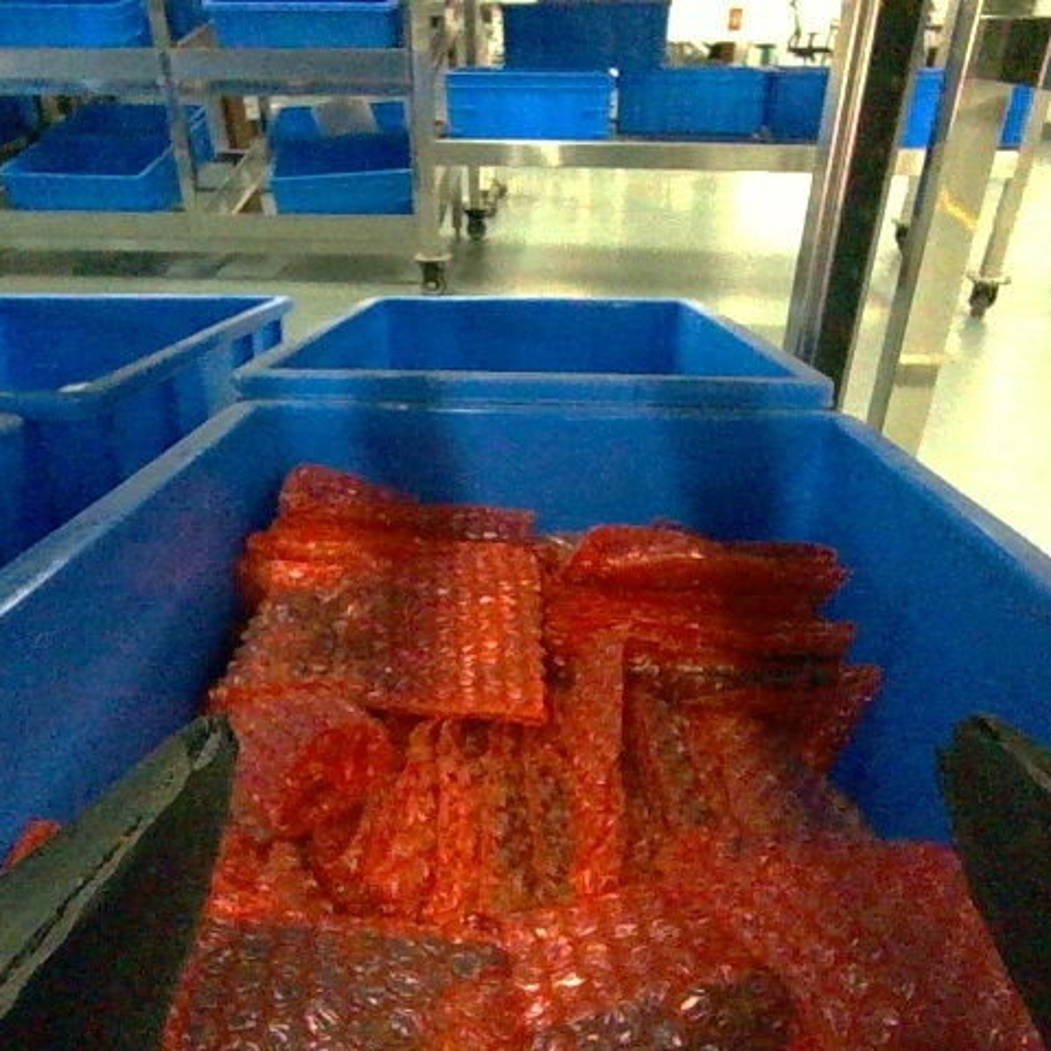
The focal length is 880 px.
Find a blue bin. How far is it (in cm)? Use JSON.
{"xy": [441, 351], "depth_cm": 93.9}
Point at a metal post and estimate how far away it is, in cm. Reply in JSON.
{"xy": [841, 217], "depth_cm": 70.3}
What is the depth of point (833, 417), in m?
0.488
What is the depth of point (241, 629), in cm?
45.3
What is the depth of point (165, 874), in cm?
8.1
